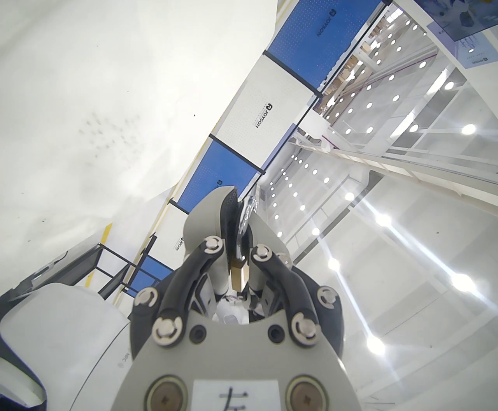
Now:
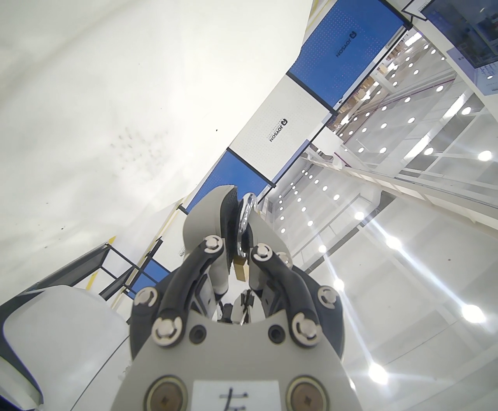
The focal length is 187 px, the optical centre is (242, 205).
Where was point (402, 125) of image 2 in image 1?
[387, 104]
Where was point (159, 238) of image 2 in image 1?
[153, 234]
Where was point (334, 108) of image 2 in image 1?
[319, 89]
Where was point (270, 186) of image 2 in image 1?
[260, 173]
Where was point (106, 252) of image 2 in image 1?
[99, 251]
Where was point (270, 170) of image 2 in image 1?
[259, 157]
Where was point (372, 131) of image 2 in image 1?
[358, 111]
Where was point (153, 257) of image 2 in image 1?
[149, 254]
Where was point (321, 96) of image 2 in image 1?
[305, 78]
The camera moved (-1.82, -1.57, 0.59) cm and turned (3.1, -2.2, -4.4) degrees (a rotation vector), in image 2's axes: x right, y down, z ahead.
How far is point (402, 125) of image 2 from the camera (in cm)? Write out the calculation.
Same point in image 1: (387, 104)
Lens distortion: too large to triangulate
Depth ≈ 782.0 cm
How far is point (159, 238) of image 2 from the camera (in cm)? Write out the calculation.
Same point in image 1: (153, 234)
Lens distortion: small
With the camera's turn undone = (153, 234) rotated by (-3.1, 2.2, 4.4) degrees = (159, 237)
Parallax in y = 237 - 238 = -1 px, too small to triangulate
Depth ≈ 440.9 cm
